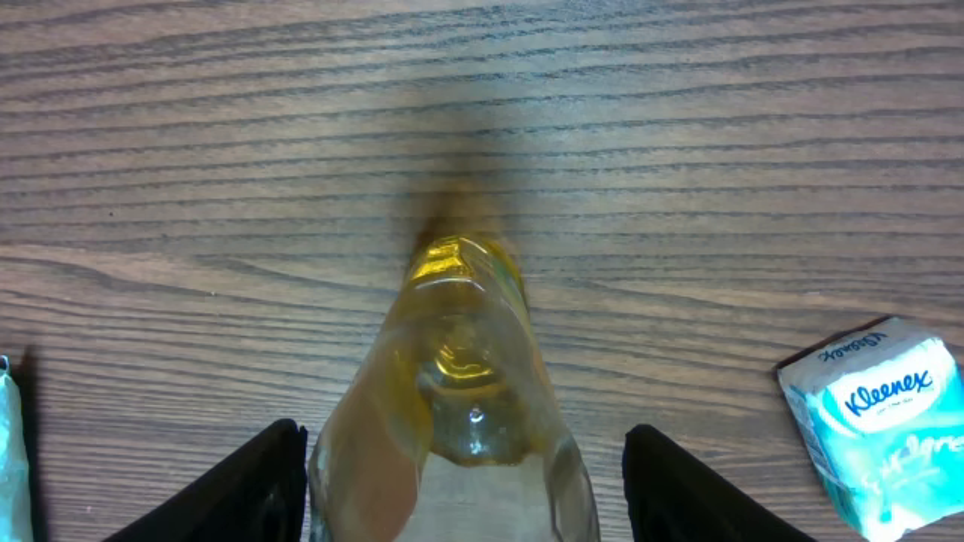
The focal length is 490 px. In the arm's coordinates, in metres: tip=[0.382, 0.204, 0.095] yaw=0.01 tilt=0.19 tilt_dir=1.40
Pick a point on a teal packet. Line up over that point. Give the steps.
Teal packet: at (871, 390)
Where the gripper would land: (469, 297)
Gap right in the picture ≈ 0.144 m
Gap up in the picture ≈ -0.027 m
Picture right, in the arm's axes = (cos(yaw), sin(yaw)) = (cos(0.01), sin(0.01)) = (1.000, 0.010)
Picture up, in the arm's axes = (-sin(yaw), cos(yaw)) = (-0.010, 1.000)
Move = gap right × picture right + gap up × picture up = 0.144 × (1.000, 0.010) + (-0.027) × (-0.010, 1.000) = (0.144, -0.026) m
New position = tip + move = (0.382, 0.204) + (0.144, -0.026) = (0.526, 0.178) m
Length of the move = √(0.144² + (-0.026)²) = 0.146 m
Lined up already (within 0.02 m)? 0.146 ≥ 0.02, so no
